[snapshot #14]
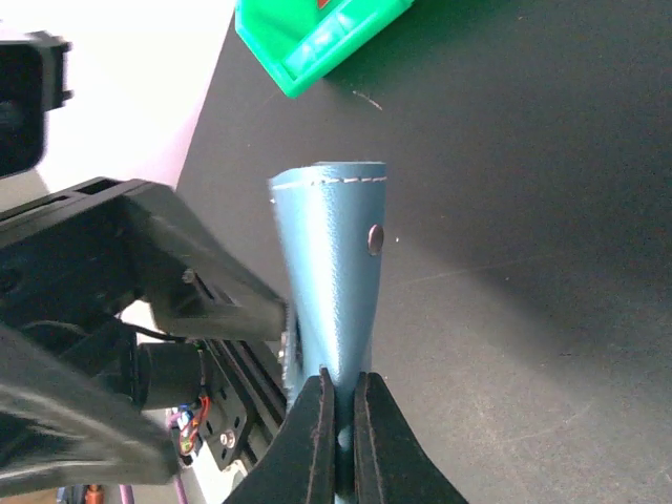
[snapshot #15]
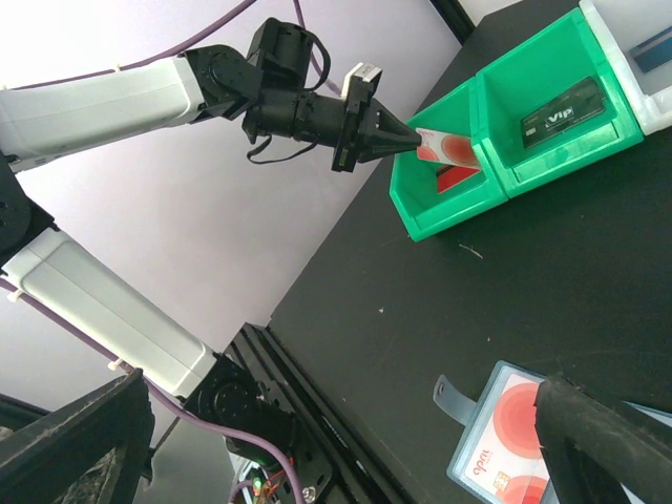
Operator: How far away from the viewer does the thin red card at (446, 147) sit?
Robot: 507 millimeters
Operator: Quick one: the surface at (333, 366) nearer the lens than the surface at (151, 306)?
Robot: no
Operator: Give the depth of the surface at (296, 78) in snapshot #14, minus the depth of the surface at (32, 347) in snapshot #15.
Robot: -305 millimeters
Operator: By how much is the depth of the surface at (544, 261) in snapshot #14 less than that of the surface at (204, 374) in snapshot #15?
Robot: 207 millimeters
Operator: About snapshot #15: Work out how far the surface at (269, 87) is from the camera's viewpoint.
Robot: 471 millimeters
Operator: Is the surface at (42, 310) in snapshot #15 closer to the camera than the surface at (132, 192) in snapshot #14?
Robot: no
